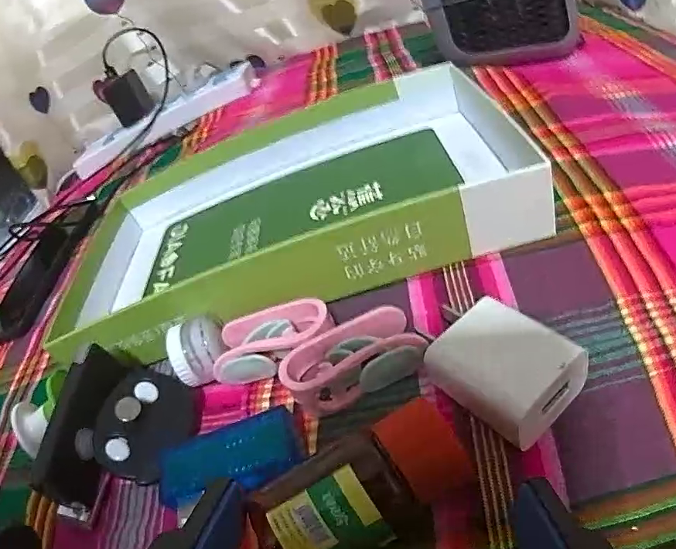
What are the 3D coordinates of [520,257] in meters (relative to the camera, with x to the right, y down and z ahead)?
(0.072, -0.009, 0.179)

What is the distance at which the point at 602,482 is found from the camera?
10.6cm

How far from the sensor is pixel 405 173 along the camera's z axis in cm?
25.1

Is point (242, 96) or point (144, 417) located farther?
point (242, 96)

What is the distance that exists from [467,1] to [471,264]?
0.239 metres

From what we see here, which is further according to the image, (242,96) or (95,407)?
(242,96)

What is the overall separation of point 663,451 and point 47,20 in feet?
2.528

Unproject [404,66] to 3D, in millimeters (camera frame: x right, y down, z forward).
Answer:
(57, -194, 407)

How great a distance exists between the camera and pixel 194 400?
175 millimetres

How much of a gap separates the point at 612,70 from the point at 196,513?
14.72 inches

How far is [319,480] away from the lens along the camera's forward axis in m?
0.115

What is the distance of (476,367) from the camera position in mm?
129

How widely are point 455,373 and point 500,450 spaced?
0.026 metres

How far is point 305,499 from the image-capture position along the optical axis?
112mm

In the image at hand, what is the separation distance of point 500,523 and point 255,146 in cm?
26.0

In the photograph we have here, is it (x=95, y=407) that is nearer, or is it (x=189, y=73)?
(x=95, y=407)

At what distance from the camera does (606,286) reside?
6.08 inches

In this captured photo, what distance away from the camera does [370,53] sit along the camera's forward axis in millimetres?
479

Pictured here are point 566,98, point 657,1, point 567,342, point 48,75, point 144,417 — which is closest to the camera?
point 567,342

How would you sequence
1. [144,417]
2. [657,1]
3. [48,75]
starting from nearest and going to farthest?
[144,417], [657,1], [48,75]

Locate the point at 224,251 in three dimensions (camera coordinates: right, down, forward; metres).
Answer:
(-0.062, -0.014, 0.258)

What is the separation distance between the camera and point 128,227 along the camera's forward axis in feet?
1.019

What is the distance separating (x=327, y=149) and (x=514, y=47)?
16.9 cm
